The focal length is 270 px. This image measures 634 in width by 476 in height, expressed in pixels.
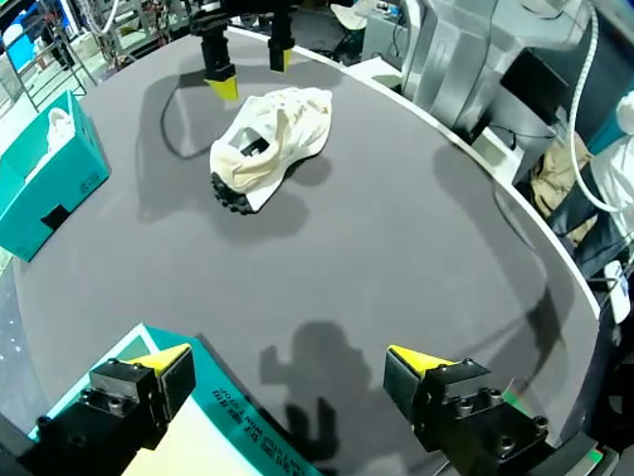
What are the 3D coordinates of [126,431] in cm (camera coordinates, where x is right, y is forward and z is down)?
(-4.9, 4.1, 4.9)

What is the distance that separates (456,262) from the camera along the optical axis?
386 mm

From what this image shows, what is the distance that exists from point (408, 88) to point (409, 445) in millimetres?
1024

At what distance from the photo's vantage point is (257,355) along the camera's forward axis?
0.312 meters

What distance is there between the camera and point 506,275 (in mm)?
382

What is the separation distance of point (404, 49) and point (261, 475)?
1469mm

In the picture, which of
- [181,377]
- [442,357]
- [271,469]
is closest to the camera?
[181,377]

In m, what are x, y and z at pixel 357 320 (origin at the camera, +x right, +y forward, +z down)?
(0.055, 0.340, 0.109)

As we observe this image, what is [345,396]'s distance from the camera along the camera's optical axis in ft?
0.970

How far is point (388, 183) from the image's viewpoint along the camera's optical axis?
442 mm

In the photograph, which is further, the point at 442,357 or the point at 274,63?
the point at 442,357

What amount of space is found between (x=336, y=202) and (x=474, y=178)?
308mm

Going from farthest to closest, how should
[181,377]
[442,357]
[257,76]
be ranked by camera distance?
1. [257,76]
2. [442,357]
3. [181,377]

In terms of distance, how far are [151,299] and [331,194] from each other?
32.3cm

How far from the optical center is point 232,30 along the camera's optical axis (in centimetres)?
76.3

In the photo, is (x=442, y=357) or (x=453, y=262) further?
(x=453, y=262)

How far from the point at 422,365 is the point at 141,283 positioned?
0.400 metres

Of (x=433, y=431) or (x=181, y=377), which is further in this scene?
(x=181, y=377)

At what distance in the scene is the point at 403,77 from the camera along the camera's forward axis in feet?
2.708

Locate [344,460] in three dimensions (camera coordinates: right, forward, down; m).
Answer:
(0.040, 0.255, 0.286)

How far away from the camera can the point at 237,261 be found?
14.41 inches

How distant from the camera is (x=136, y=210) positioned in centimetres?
39.3

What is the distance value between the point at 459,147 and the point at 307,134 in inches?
13.60
